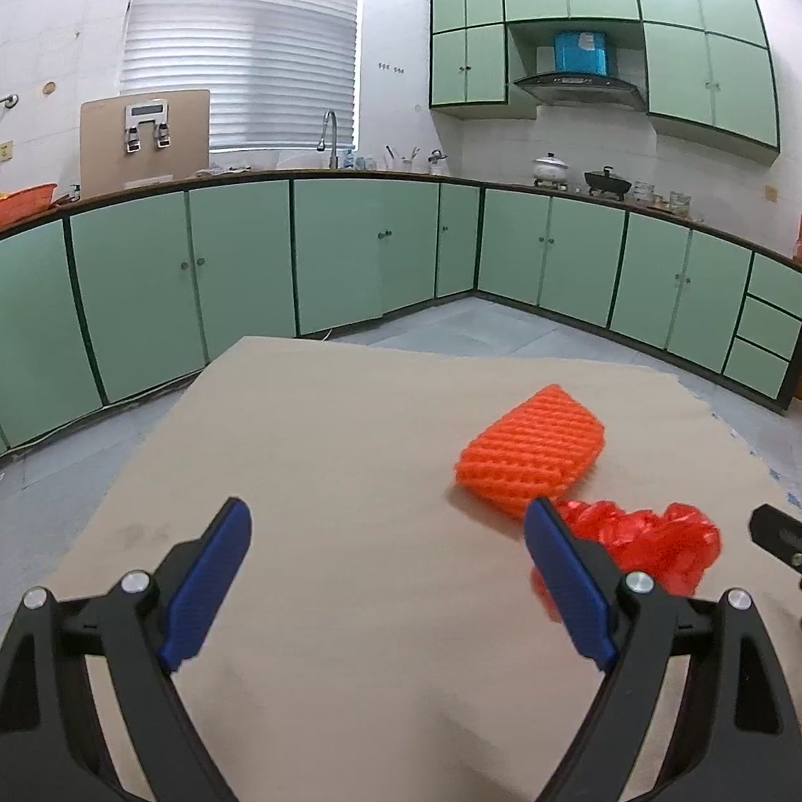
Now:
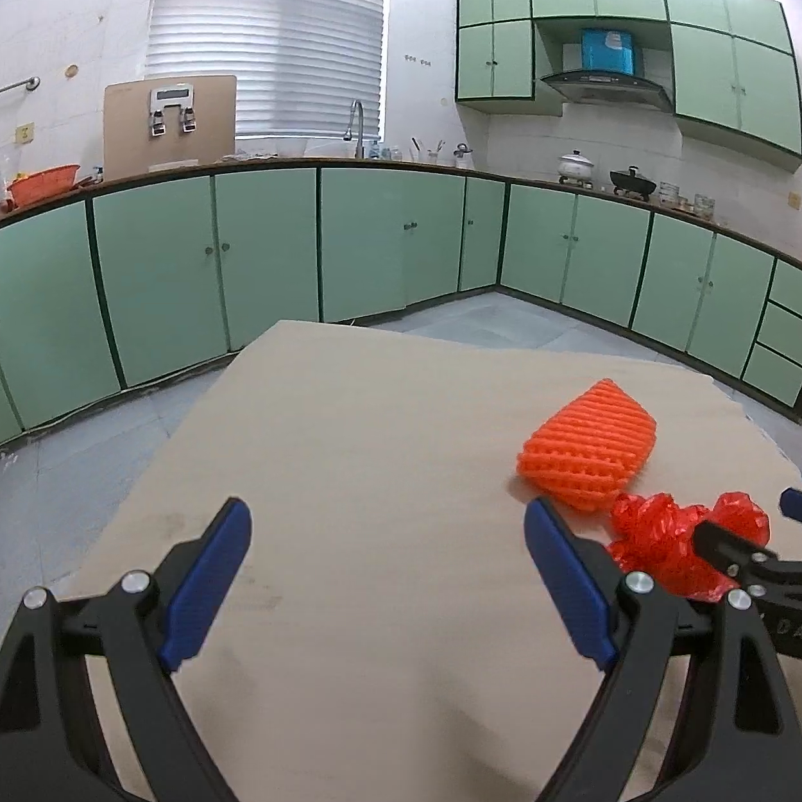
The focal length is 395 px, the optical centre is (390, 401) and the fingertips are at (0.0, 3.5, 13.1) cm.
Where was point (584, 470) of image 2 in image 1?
[519, 478]
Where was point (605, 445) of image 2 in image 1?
[543, 453]
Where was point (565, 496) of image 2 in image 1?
[502, 503]
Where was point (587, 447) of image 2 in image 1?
[524, 455]
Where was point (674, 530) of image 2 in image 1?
[614, 540]
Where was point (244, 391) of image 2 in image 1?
[206, 408]
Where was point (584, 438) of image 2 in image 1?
[521, 446]
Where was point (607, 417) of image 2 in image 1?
[550, 424]
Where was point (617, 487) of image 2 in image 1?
[555, 494]
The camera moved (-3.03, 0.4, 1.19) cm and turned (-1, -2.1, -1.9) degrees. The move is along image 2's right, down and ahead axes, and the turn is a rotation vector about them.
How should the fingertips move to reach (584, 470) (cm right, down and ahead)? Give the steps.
Same point in image 1: (519, 478)
Lens distortion: too large to triangulate
Depth by eye ≈ 21.0 cm
Right of the camera ≈ 11.4 cm
Down from the camera ≈ 4.1 cm
From the fingertips = (right, down, depth) - fingertips = (11.4, 4.1, 21.0) - (0.0, 3.5, 13.1) = (11.4, 0.6, 7.9) cm
Between the fingers? no
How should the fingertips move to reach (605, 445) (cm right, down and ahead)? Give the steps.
Same point in image 1: (543, 453)
Lens distortion: too large to triangulate
Depth by eye ≈ 21.9 cm
Right of the camera ≈ 13.4 cm
Down from the camera ≈ 2.8 cm
From the fingertips = (right, down, depth) - fingertips = (13.4, 2.8, 21.9) - (0.0, 3.5, 13.1) = (13.4, -0.7, 8.8) cm
Between the fingers? no
